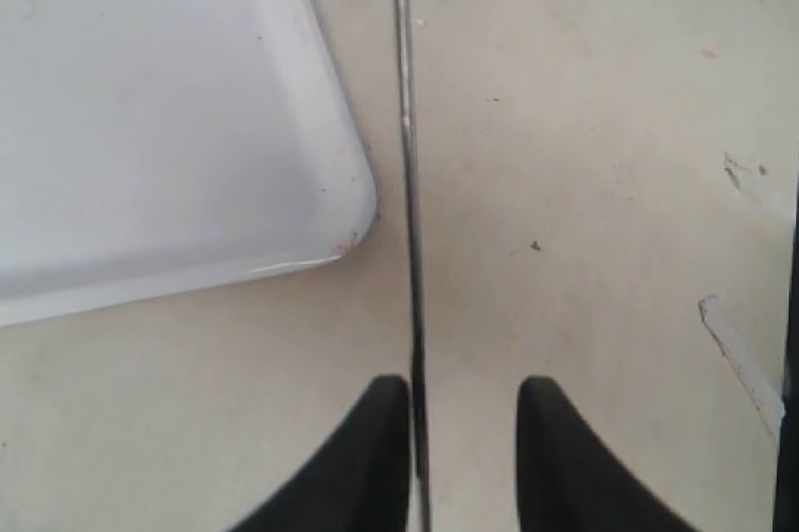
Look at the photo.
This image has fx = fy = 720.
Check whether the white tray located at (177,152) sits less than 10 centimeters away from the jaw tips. no
